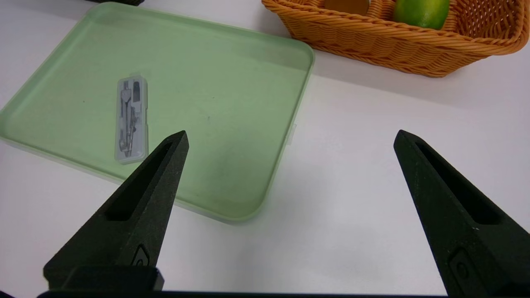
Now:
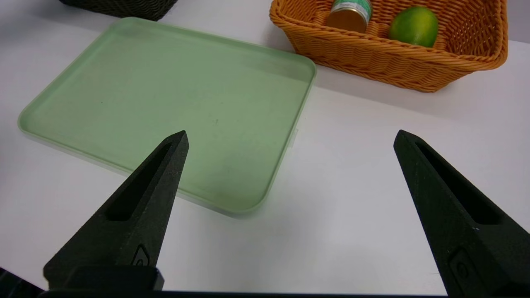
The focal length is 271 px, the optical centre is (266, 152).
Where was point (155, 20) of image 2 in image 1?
[136, 5]
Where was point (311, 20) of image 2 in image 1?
[307, 1]
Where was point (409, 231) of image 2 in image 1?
[417, 232]
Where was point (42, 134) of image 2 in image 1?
[22, 140]
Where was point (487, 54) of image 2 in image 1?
[506, 35]
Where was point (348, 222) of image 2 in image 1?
[352, 225]
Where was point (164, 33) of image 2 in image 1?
[147, 19]
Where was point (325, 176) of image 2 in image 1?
[327, 175]
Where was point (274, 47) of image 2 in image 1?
[268, 32]
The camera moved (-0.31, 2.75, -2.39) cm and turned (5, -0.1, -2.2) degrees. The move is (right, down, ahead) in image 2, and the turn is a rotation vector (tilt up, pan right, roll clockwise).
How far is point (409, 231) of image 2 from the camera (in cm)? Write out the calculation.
Match in image 1: (417, 232)
Lens distortion: small
Corrected for the turn = (417, 232) rotated by (-5, 0.1, 2.2) degrees = (419, 265)
Disparity in y = 265 - 231 = 34 px
Pixels from centre = 265 - 152 = 113 px
Depth = (focal length * move down - pixels from centre * move ahead) / disparity = (271 * 2.75 - 113 * (-2.39)) / 34 = (745.25 - (-270.07)) / 34 = 1015.32 / 34 = 29.9 cm
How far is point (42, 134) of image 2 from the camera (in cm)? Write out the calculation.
Match in image 1: (22, 140)
Lens distortion: small
Corrected for the turn = (22, 140) rotated by (-5, 0.1, 2.2) degrees = (23, 154)
Disparity in y = 154 - 134 = 20 px
Pixels from centre = 154 - 152 = 2 px
Depth = (focal length * move down - pixels from centre * move ahead) / disparity = (271 * 2.75 - 2 * (-2.39)) / 20 = (745.25 - (-4.78)) / 20 = 750.03 / 20 = 37.5 cm
